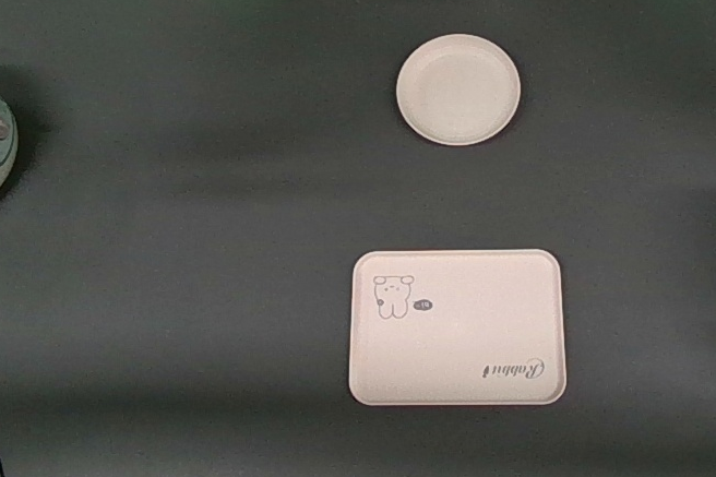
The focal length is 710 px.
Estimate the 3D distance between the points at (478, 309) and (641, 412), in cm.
26.2
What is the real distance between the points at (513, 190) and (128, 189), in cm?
60.6
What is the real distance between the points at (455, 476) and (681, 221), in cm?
49.1
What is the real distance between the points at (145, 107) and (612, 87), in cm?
76.6
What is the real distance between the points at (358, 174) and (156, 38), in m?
0.438
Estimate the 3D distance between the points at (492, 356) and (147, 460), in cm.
49.7
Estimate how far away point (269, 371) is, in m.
1.019
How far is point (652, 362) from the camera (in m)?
0.999
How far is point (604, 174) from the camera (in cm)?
109.8
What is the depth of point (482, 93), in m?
1.150
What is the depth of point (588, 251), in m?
1.057
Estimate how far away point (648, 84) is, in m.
1.150
